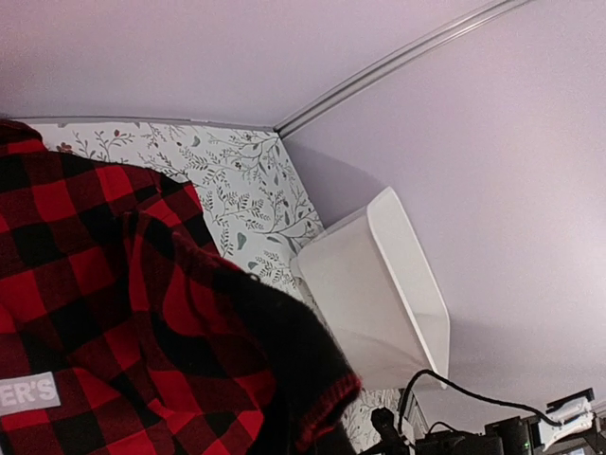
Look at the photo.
[request] Estimate the distance between the camera and the point at <126, 208>. [inches]
[reply] About 12.4in.
[request] distance the basket at <379, 284> and the point at <80, 124>
[inches]
[reply] Around 17.7in.
[request] The basket at <379, 284> further away than the flannel at <114, 312>?
[reply] yes
[request] Need depth of the point at <337, 398> from the camera. [inches]
[reply] Roughly 2.8in from the viewpoint.
[request] Tell me how far into the scene the point at <80, 124> sits, measured from the camera. [inches]
[reply] 11.9in, roughly.
